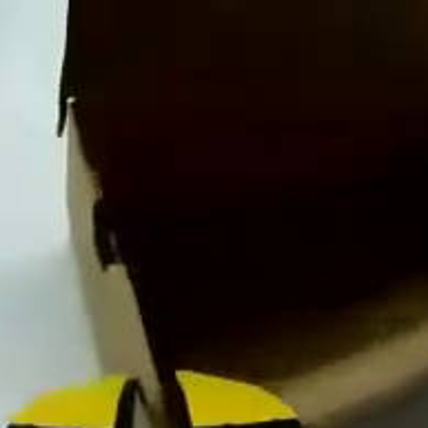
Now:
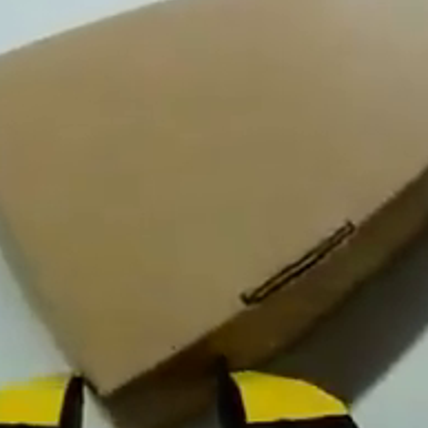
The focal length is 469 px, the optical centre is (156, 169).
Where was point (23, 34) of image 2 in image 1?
hidden
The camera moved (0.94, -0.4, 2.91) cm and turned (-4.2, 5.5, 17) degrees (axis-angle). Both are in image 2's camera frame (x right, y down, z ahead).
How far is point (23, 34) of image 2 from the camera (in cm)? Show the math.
Same point in image 1: hidden, so can't triangulate
Depth by eye ≈ 40.5 cm
